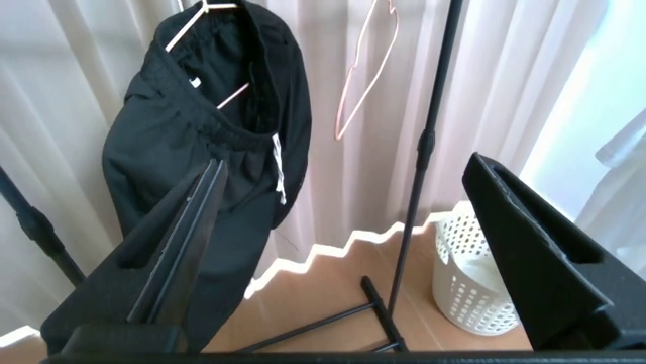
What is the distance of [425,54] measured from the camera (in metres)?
1.029

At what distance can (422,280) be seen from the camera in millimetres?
1397

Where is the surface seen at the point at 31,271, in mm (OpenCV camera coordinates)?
(-918, 286, 1046)

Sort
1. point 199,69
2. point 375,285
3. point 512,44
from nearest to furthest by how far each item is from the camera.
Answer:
1. point 199,69
2. point 512,44
3. point 375,285

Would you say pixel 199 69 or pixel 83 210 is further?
pixel 83 210

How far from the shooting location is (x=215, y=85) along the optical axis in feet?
1.732

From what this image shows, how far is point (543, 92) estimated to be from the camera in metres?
1.333

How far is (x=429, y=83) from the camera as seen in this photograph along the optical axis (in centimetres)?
110.5

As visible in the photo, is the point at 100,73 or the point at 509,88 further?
the point at 509,88

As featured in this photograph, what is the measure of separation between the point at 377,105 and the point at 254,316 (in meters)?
0.920

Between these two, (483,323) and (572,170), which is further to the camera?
(572,170)

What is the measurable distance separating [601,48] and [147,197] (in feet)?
5.270

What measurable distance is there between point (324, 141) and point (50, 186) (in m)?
0.798

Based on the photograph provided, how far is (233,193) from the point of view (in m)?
0.521

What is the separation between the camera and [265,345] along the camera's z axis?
1.188 metres

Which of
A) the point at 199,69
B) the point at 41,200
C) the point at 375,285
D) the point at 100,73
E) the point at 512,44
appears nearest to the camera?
the point at 199,69

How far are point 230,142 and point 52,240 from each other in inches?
14.74

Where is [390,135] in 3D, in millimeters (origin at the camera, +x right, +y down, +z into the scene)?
(253, -165, 1195)

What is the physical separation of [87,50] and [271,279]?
1038mm

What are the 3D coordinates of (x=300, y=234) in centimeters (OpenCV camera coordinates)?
(-8.0, 21.0, 133.7)

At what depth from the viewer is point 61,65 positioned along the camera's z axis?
2.399 feet

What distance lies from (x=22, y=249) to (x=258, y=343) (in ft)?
2.623

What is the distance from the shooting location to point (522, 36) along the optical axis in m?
1.104
